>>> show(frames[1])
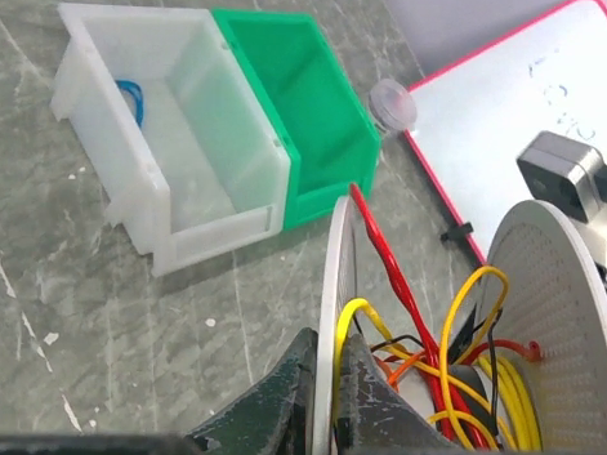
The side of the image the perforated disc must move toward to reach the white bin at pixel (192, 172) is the left.
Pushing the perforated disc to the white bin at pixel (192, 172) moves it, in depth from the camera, farther
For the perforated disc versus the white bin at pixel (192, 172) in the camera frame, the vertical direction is down.
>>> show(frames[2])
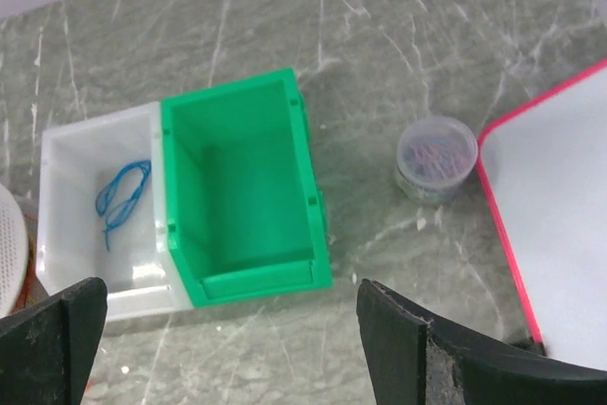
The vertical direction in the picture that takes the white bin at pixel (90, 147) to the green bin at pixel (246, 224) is down.
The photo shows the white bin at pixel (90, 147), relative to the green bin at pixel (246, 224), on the left.
